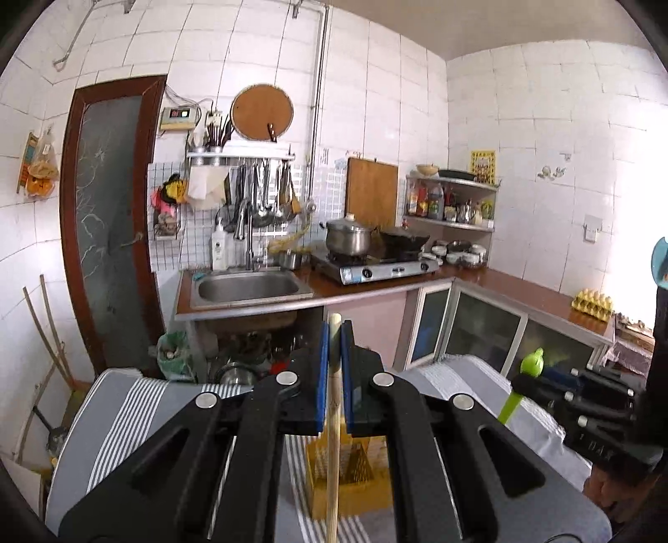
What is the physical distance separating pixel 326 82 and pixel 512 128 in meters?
1.445

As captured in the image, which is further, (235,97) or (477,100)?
(477,100)

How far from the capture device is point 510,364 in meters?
1.144

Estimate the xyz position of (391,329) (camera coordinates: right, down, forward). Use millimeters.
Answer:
(334, 362, 1437)

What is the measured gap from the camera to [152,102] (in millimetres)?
927

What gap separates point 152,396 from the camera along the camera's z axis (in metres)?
0.396

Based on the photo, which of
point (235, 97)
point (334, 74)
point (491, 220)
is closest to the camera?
point (235, 97)

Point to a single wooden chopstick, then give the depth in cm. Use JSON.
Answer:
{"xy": [332, 438], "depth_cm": 10.1}

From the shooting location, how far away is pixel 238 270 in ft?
4.353

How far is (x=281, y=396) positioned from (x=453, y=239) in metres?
2.317

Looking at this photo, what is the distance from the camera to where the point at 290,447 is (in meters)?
0.366

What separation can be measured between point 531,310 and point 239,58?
7.037 feet

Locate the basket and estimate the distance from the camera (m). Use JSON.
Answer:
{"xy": [359, 472], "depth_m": 0.275}

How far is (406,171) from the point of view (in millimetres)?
1849

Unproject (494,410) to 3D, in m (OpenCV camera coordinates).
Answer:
(0.364, 0.326, 0.432)

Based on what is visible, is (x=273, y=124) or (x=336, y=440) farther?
(x=273, y=124)

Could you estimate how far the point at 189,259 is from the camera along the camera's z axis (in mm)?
1279

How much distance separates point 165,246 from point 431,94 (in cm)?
236.1

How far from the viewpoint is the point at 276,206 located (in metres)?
1.390
